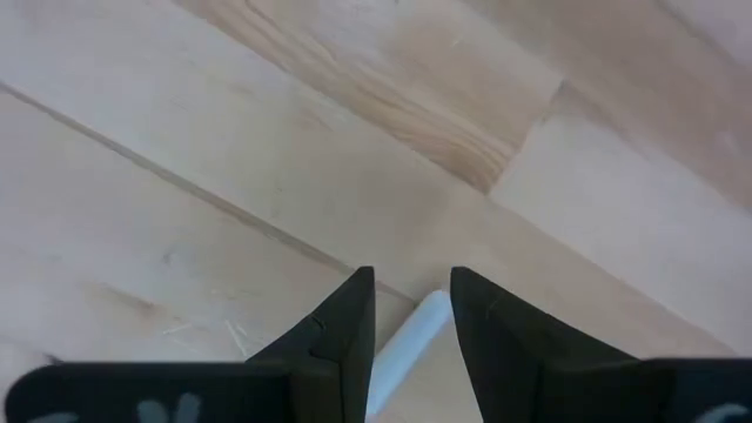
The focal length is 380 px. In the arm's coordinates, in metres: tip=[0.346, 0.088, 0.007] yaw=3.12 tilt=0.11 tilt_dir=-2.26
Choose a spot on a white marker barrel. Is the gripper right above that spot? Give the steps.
White marker barrel: pixel (404, 341)
Going straight down, the gripper lands at: (405, 252)
Error right in the image: about 0.001 m
Error up in the image: about -0.032 m
Image right, in the arm's axes = (cos(yaw), sin(yaw)) = (cos(3.12), sin(3.12)) = (-1.000, 0.022)
Image up, in the arm's axes = (-sin(yaw), cos(yaw)) = (-0.022, -1.000)
Move = error right * image right + error up * image up = 0.001 * (-1.000, 0.022) + (-0.032) * (-0.022, -1.000) = (0.000, 0.032) m
Target = tip + move = (0.346, 0.088) + (0.000, 0.032) = (0.346, 0.120) m
Length of the move = sqrt(0.000^2 + 0.032^2) = 0.032 m
Lined up (within 0.02 m)? 0.032 >= 0.02, so no
